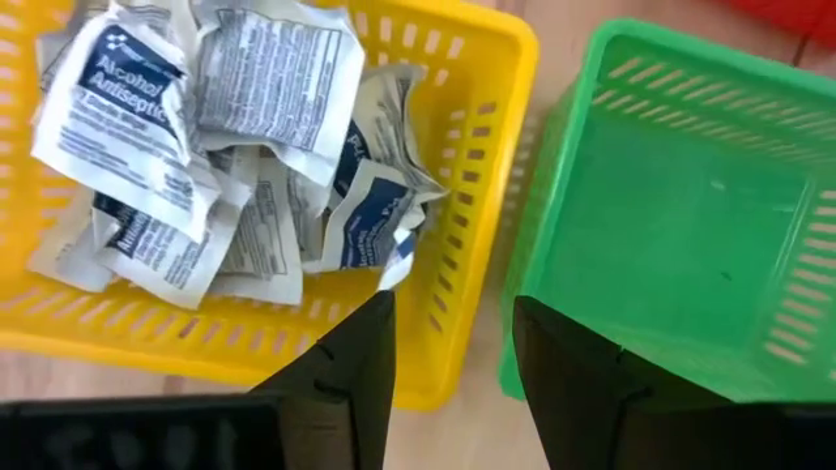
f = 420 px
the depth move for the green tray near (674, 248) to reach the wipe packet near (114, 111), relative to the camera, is closer
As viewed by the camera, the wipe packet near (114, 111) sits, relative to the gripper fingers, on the left.
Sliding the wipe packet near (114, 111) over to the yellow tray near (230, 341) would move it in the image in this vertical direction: down.
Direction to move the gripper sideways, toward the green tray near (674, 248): right.
